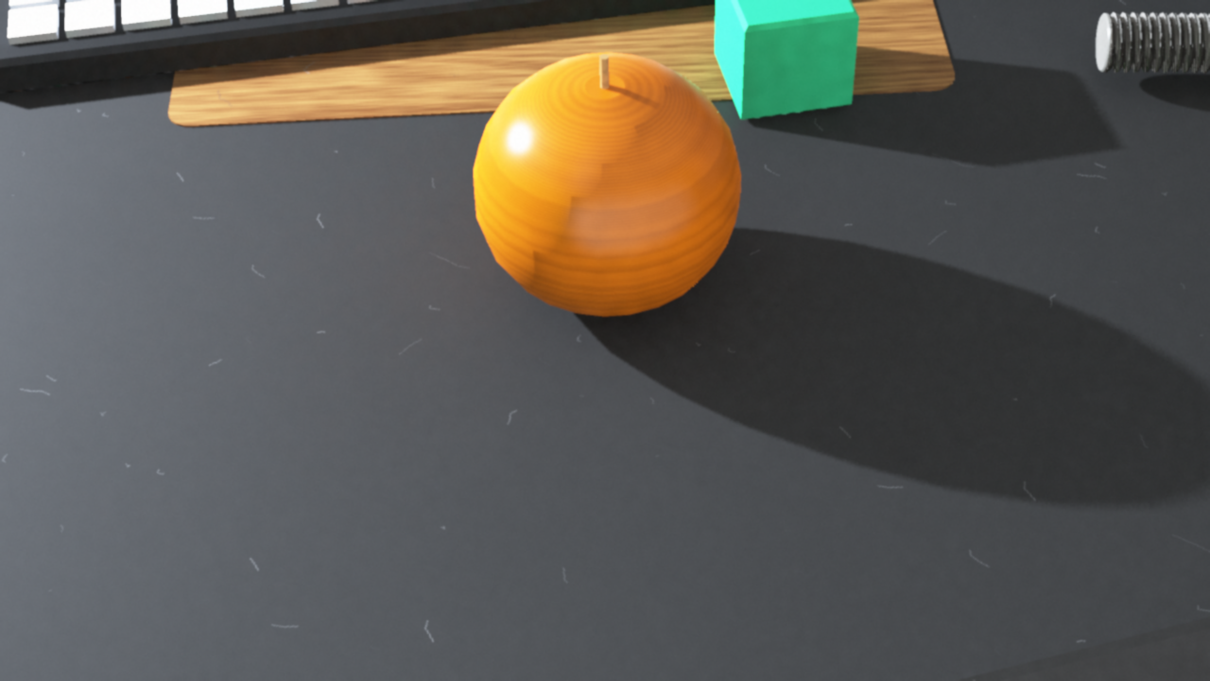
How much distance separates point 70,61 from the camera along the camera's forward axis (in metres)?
0.652

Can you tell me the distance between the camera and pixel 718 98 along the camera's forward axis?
0.647m

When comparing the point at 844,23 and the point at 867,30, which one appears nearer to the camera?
the point at 844,23

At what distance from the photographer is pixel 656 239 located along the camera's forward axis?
53.2 cm

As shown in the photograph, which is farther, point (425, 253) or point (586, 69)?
point (425, 253)

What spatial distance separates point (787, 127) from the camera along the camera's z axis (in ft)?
2.090

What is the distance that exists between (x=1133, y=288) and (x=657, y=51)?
18.5 centimetres

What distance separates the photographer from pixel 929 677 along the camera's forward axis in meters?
0.482

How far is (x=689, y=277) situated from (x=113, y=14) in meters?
0.241

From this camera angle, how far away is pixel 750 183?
2.026ft

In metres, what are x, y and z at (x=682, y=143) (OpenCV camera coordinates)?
(0.021, -0.054, 0.532)

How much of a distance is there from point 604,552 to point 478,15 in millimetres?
234

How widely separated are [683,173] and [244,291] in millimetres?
145

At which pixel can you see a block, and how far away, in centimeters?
[786,54], 62.2 centimeters

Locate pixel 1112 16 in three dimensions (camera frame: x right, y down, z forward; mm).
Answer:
(167, -107, 641)

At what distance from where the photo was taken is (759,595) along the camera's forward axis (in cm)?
50.1

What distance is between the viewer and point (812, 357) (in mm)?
561

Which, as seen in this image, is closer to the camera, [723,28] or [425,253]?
[425,253]
